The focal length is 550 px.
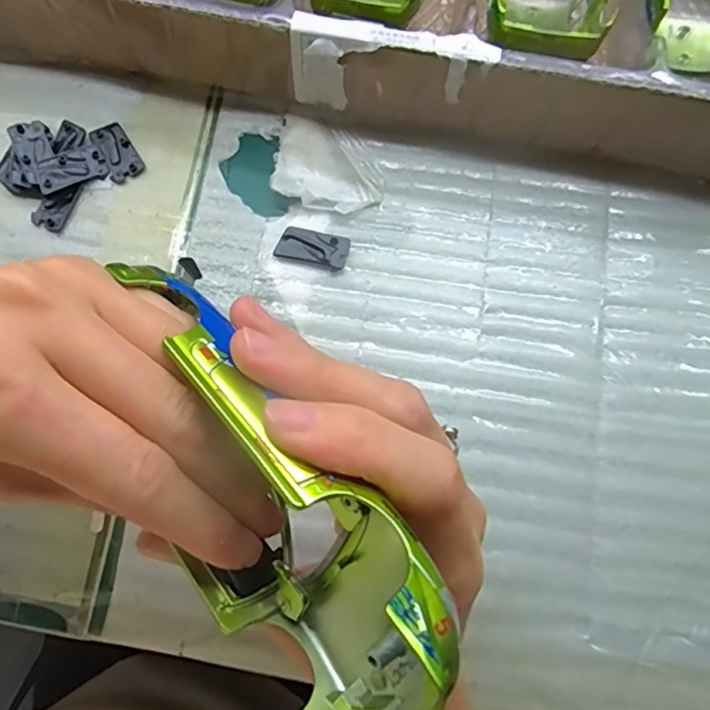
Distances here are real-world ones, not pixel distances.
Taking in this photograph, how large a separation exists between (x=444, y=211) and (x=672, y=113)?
100 millimetres

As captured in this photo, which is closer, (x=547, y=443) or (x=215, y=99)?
(x=547, y=443)

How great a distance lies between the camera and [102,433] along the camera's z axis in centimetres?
11.3

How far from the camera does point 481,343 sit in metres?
0.261

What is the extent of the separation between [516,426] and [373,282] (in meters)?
0.091

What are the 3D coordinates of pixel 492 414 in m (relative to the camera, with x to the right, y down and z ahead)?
(0.060, 0.026, 0.254)

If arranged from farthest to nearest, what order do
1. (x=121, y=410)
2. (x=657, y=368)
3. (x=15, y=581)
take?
(x=657, y=368) > (x=15, y=581) > (x=121, y=410)

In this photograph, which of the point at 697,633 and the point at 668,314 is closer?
the point at 697,633

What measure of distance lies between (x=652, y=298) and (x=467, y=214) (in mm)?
93

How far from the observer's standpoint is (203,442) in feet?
0.420

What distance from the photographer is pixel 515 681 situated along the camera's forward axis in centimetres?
23.2

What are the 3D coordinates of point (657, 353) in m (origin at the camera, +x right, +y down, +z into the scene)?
(0.135, -0.002, 0.266)

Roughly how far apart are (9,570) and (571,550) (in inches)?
9.38

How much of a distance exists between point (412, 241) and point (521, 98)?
7.8 cm

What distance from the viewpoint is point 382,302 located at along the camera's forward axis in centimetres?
26.1

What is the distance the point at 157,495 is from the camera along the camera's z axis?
11.8cm

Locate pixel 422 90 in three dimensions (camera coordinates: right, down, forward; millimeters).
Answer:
(30, -121, 252)

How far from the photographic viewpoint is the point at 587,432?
0.256 metres

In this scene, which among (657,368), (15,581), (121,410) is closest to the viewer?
(121,410)

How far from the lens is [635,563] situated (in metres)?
0.245

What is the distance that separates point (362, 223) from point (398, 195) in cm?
2.4

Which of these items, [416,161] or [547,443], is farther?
[416,161]

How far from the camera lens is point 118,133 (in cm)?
27.2
